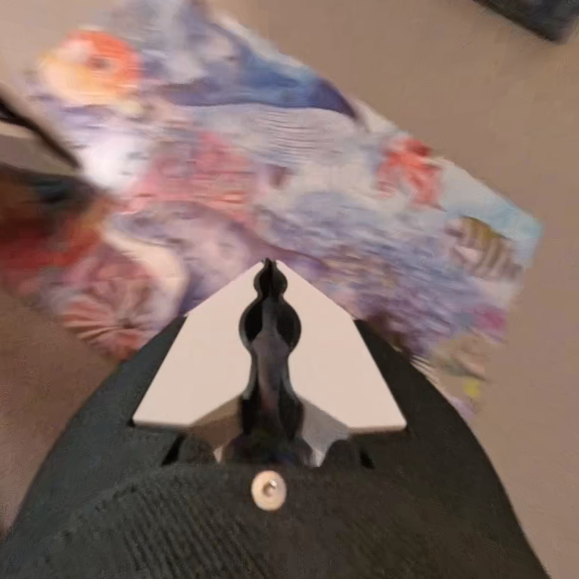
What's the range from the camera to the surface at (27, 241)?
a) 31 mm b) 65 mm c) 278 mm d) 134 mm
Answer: d
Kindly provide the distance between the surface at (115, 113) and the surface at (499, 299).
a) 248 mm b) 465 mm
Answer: a
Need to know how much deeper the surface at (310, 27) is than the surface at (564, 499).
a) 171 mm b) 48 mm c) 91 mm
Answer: b
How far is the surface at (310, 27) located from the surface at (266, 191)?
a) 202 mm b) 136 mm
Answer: b
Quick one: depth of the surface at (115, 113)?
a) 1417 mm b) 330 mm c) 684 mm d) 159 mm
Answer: d
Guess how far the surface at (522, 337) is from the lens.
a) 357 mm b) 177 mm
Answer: b
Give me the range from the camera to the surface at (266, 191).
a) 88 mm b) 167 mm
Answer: b
